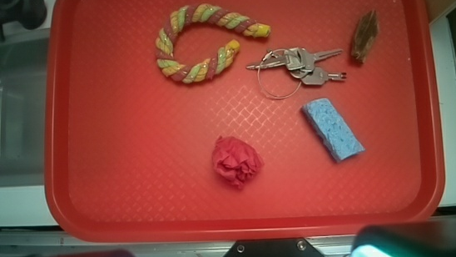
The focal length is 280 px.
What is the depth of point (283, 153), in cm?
28.6
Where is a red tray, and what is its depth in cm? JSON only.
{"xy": [74, 208], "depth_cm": 27.8}
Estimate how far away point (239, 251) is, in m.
0.266
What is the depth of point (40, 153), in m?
0.289
